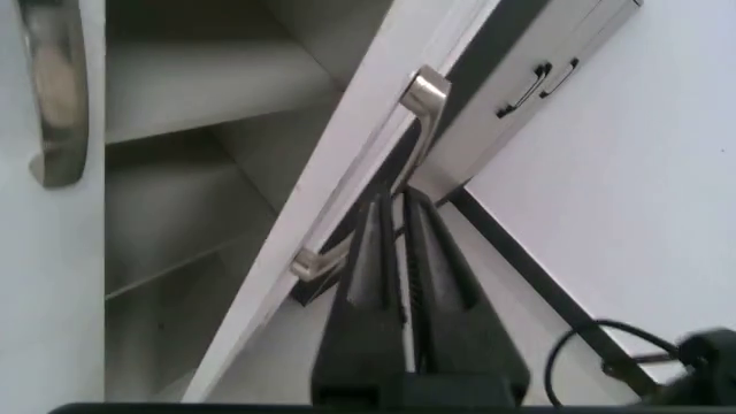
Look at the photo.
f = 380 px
> please estimate depth for the point at [17, 173]
(1) 264 mm
(2) 142 mm
(2) 142 mm
> How far away does the point at [59, 38] sit from the point where this was shot?
(1) 177 mm
(2) 123 mm
(2) 123 mm
> depth from camera for the point at [50, 36]
(1) 121 mm
(2) 207 mm
(3) 71 mm
(1) 121 mm
> Which lies at the greater depth: the point at [69, 124] or the point at [114, 175]?
(1) the point at [114, 175]
(2) the point at [69, 124]
(1) the point at [114, 175]
> Please tell me the depth of the point at [20, 159] as seen from the camera.
(1) 218 mm
(2) 139 mm
(3) 342 mm
(4) 535 mm
(2) 139 mm
> Taking 70 mm as the threshold, is the point at [36, 70] beyond it from the camera?
(1) Yes
(2) No
(1) Yes
> Determine the distance from the point at [20, 159] to the point at [69, 124].
(1) 22 mm
(2) 46 mm
(3) 195 mm
(4) 94 mm
(1) 22 mm
